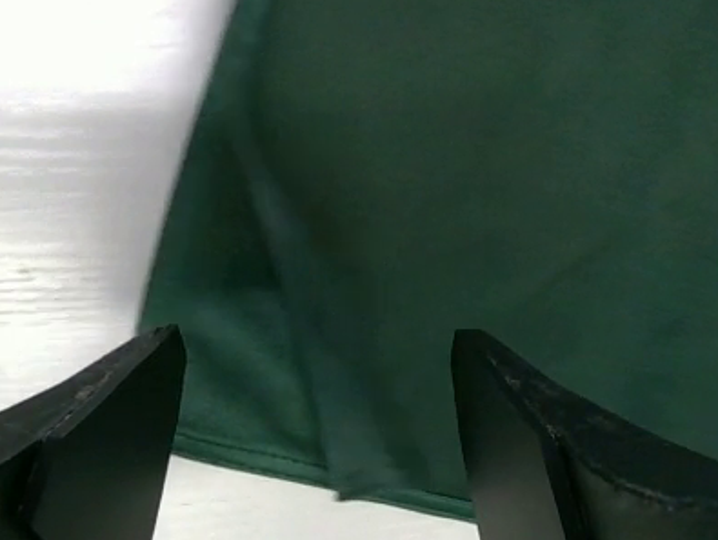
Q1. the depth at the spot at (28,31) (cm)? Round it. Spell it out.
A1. fifteen centimetres

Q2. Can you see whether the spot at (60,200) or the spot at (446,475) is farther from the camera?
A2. the spot at (446,475)

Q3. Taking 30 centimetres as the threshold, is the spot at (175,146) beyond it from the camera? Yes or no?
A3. no

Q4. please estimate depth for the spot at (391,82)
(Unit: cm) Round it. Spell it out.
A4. seventeen centimetres

